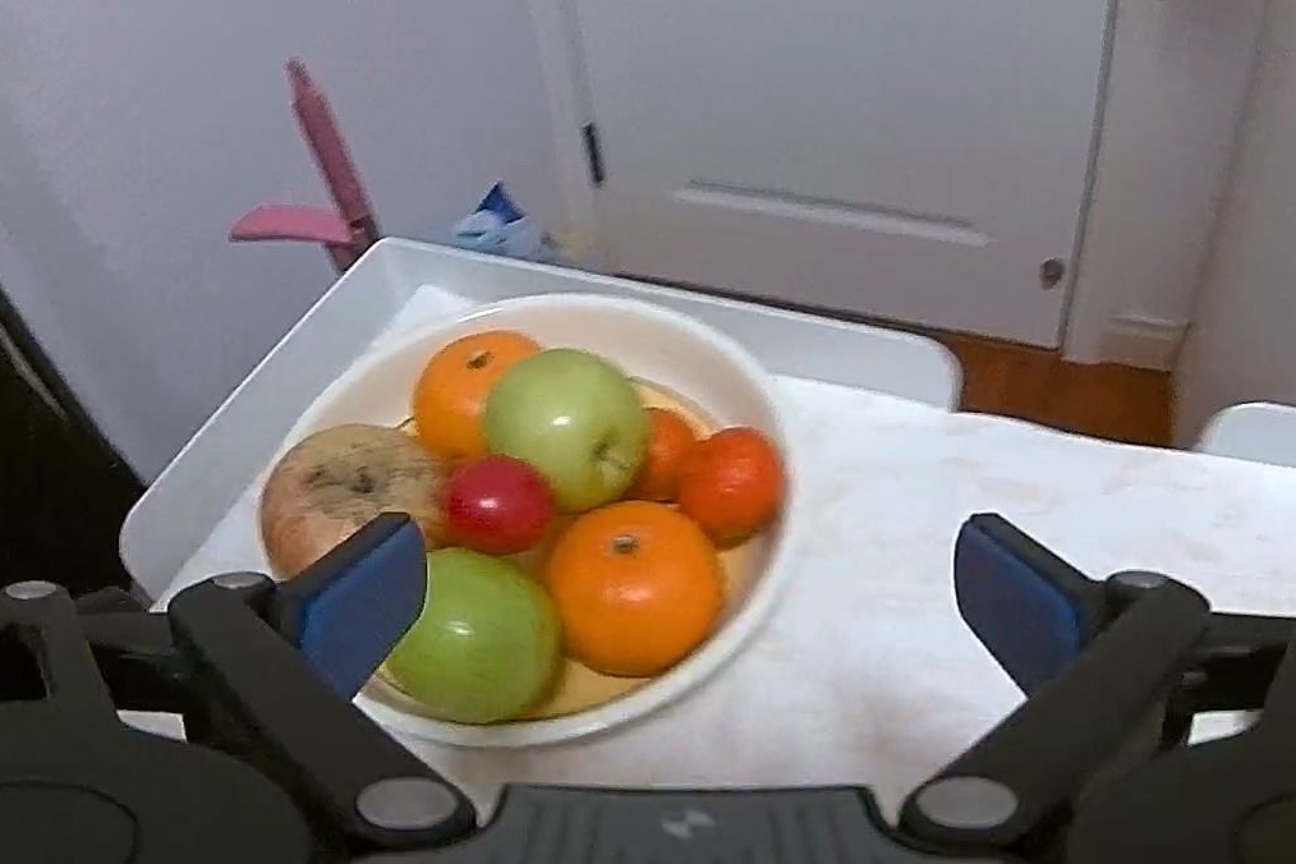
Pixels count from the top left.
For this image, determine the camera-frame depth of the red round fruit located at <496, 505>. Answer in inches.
10.4 in.

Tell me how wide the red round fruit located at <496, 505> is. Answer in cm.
3.1 cm.

